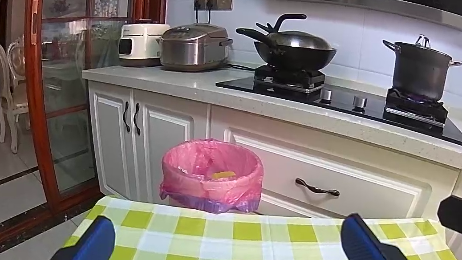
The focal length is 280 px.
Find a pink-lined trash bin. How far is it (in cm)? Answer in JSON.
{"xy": [190, 182], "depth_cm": 56.8}
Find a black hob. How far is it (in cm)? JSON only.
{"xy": [425, 118], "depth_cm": 66.0}
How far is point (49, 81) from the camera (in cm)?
117.6
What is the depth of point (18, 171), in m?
1.705
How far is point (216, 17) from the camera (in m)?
1.369
